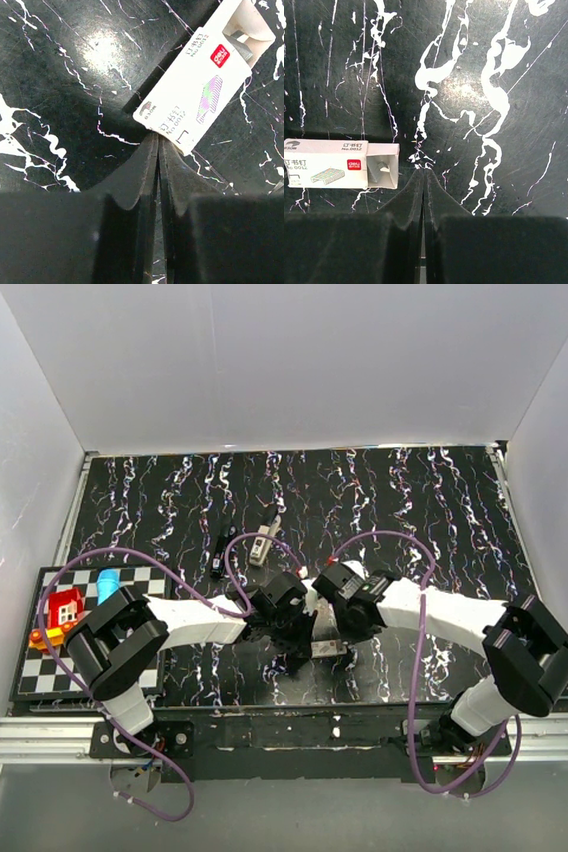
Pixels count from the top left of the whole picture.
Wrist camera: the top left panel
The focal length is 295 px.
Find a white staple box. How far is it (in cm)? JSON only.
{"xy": [201, 78], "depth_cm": 12.9}
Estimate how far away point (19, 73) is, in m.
0.115
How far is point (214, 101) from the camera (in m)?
0.135
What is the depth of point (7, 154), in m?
0.123
